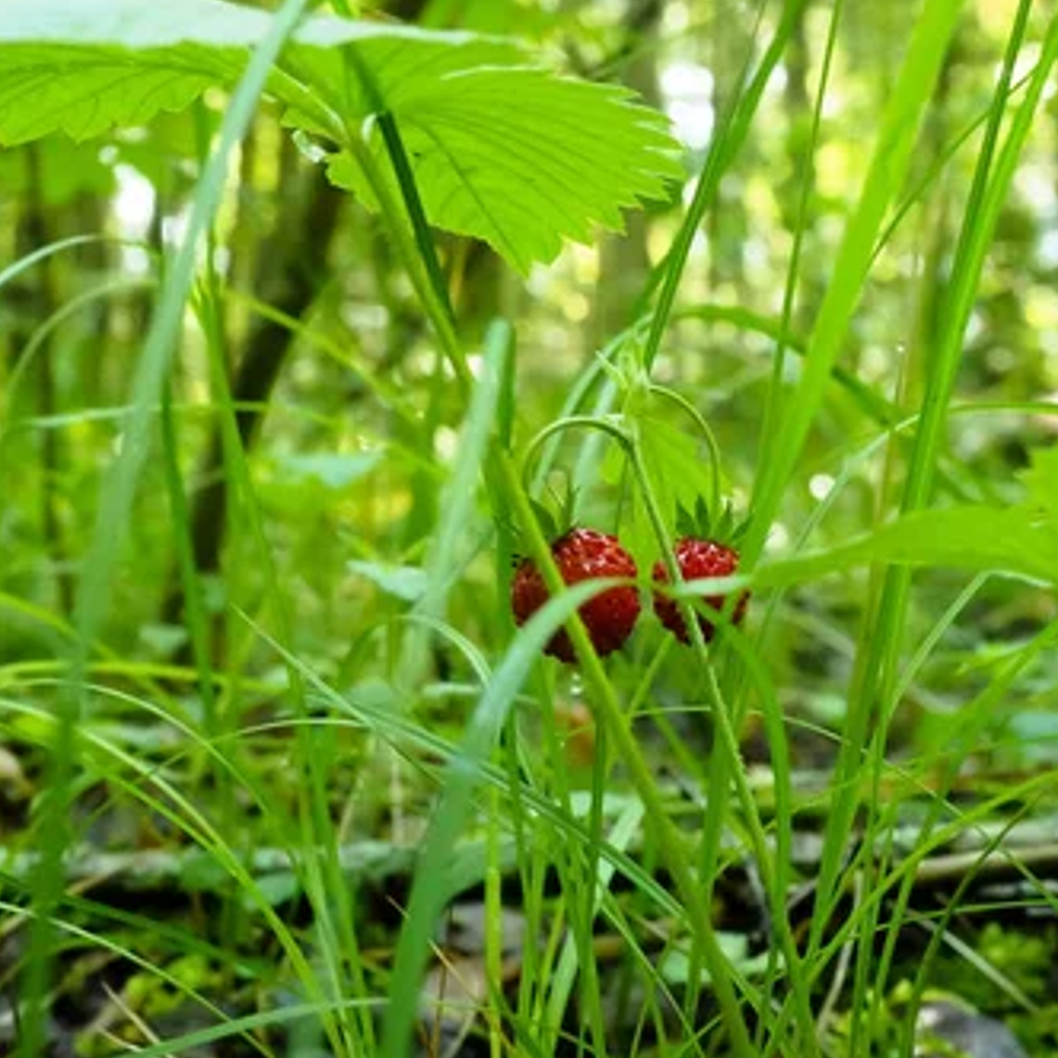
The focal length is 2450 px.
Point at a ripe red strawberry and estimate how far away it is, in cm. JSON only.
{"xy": [696, 565], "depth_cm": 23.9}
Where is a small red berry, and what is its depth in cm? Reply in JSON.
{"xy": [578, 568], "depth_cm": 24.0}
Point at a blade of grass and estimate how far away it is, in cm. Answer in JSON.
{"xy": [103, 565], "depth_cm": 17.7}
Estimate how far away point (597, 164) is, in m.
0.252
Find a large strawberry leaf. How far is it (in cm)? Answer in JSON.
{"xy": [167, 58], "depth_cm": 23.4}
